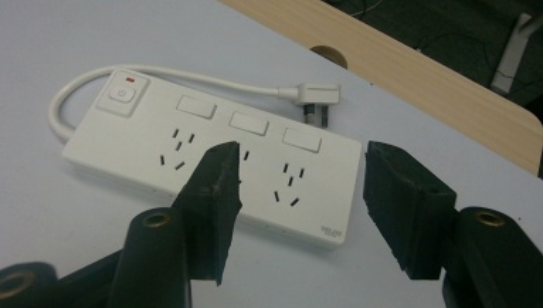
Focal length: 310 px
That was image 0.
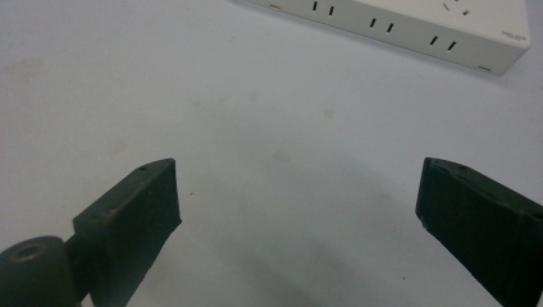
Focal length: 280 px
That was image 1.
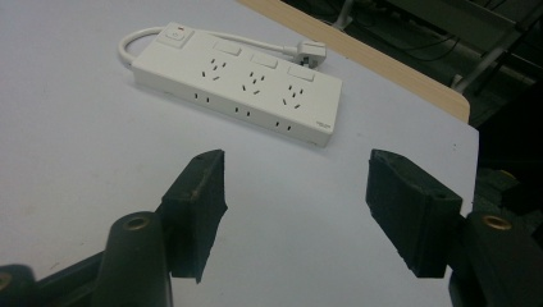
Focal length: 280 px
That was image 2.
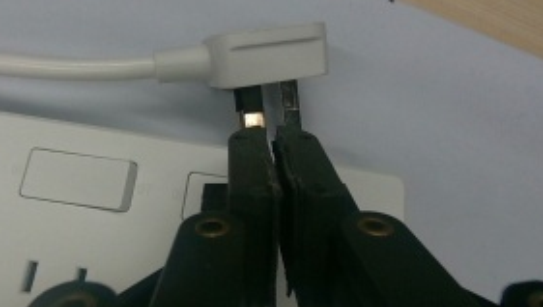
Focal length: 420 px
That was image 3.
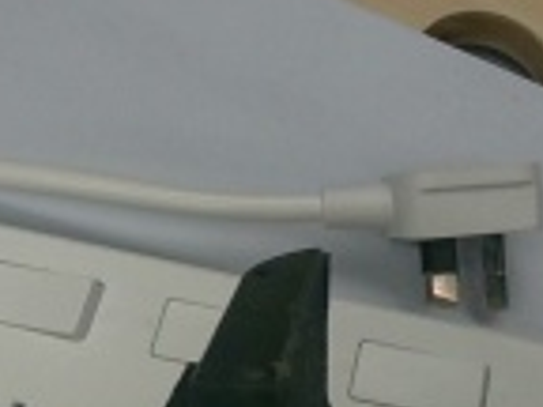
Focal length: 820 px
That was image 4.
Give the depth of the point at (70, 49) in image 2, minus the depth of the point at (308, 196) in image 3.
22.7 cm
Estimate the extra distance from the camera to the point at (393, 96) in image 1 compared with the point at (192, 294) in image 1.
around 6.5 cm
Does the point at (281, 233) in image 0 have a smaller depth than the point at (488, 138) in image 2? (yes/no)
yes
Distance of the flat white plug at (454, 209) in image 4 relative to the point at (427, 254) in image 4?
around 1.7 cm
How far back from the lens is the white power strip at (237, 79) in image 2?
around 29.1 cm
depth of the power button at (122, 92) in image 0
around 24.1 cm
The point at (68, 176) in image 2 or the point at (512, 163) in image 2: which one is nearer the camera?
the point at (68, 176) in image 2
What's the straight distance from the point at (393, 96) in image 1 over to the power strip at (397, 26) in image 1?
around 5.4 cm
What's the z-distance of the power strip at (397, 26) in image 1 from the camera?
around 19.5 cm
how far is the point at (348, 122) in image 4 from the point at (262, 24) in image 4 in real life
around 4.3 cm
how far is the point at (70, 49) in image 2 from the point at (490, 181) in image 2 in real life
around 148.5 cm
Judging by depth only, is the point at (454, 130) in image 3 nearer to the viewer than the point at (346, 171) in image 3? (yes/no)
no
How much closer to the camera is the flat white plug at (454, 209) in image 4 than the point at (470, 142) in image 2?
15.9 cm
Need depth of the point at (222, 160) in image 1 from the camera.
around 15.0 cm
